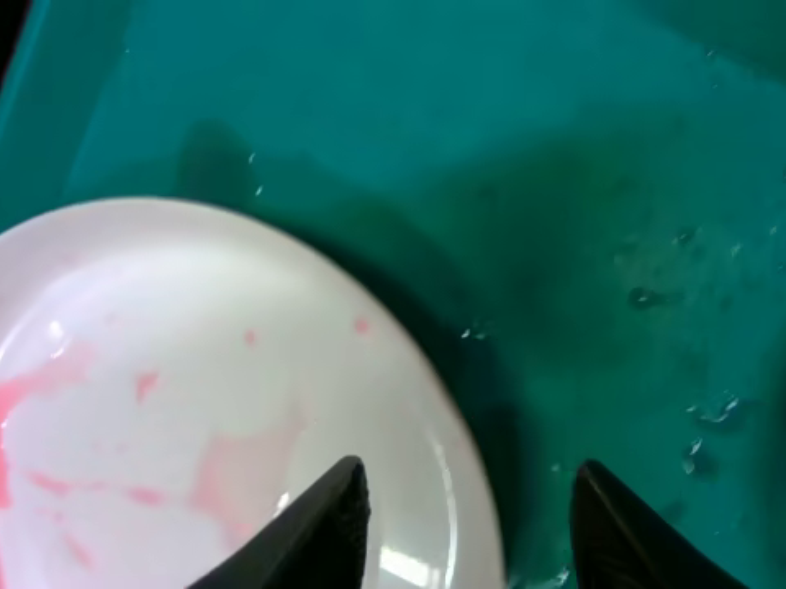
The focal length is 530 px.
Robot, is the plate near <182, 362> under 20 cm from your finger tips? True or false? true
